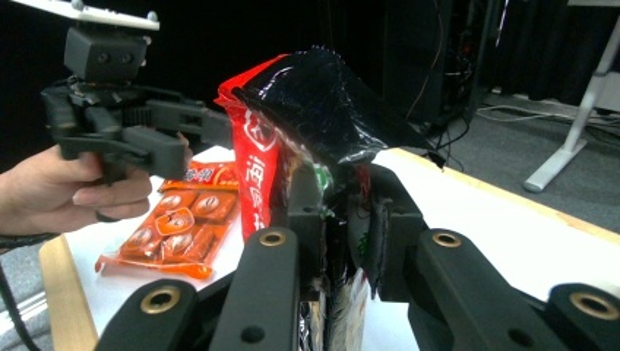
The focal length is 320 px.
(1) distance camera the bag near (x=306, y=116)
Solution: The bag near (x=306, y=116) appears at a camera distance of 0.095 meters.
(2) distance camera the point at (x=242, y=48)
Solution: The point at (x=242, y=48) appears at a camera distance of 1.351 meters.
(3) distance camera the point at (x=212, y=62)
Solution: The point at (x=212, y=62) appears at a camera distance of 1.276 meters.
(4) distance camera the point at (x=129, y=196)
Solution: The point at (x=129, y=196) appears at a camera distance of 0.258 meters.
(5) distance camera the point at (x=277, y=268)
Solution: The point at (x=277, y=268) appears at a camera distance of 0.061 meters.
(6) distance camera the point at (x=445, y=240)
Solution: The point at (x=445, y=240) appears at a camera distance of 0.072 meters.
